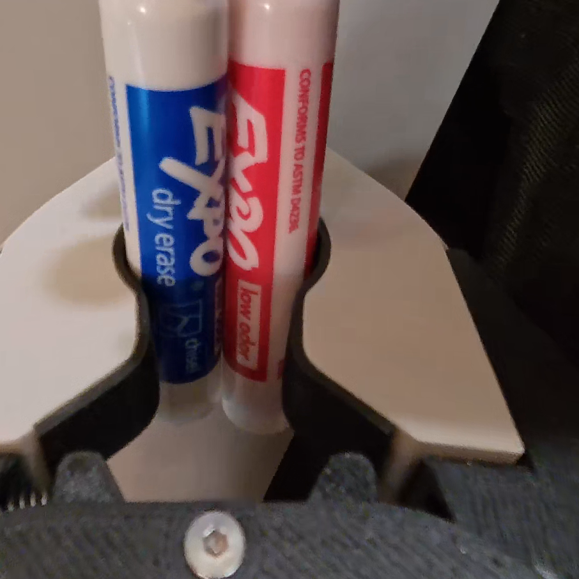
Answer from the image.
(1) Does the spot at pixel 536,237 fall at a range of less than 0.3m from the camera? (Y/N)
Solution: Y.
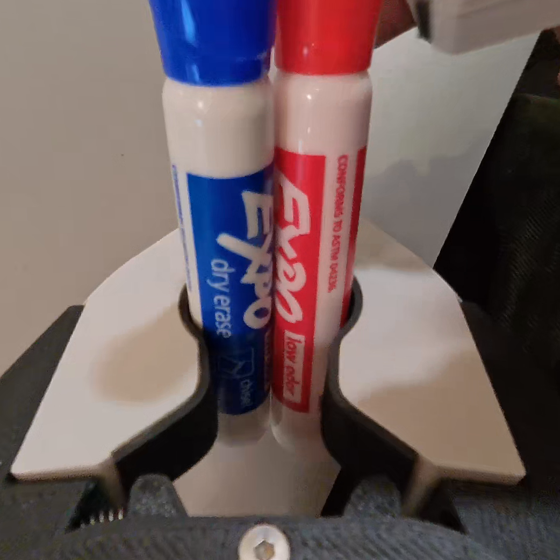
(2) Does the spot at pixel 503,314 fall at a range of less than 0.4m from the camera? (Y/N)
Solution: Y.
